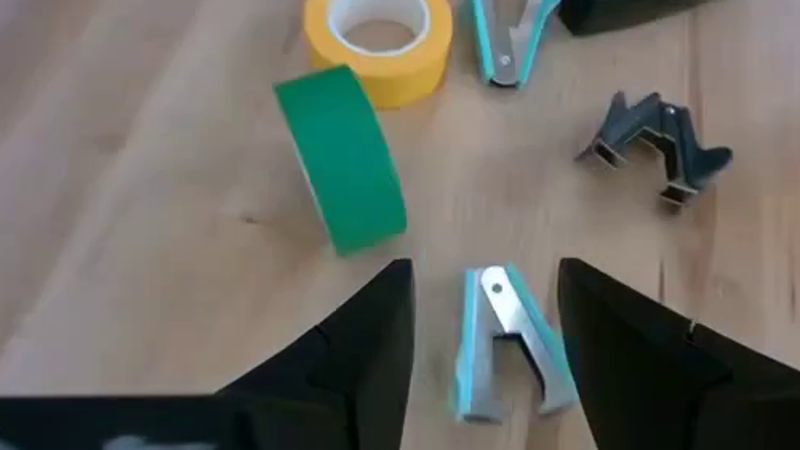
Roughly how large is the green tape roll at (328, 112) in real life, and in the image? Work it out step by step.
Real size ≈ 5.6 cm
Opposite edges: (313, 74), (377, 242)
Size in the image = √((377 - 313)² + (242 - 74)²) = 180 px
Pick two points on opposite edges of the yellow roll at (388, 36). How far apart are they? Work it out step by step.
Real size ≈ 5.8 cm
Opposite edges: (306, 36), (450, 36)
Size in the image = 450 - 306 = 144 px
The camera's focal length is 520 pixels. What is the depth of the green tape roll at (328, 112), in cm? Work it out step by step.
Distance from the camera = focal length × real size / size in the image = 520 × 5.6 / 180 = 16.2 cm
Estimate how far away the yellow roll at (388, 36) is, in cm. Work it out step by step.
Distance from the camera = focal length × real size / size in the image = 520 × 5.8 / 144 = 20.9 cm
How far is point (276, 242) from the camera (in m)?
0.195
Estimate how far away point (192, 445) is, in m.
0.036
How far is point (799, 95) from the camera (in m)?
0.251
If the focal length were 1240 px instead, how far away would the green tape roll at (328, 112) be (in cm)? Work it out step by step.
Distance from the camera = focal length × real size / size in the image = 1240 × 5.6 / 180 = 38.6 cm
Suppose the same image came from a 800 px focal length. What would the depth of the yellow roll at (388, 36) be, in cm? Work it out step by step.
Distance from the camera = focal length × real size / size in the image = 800 × 5.8 / 144 = 32.2 cm
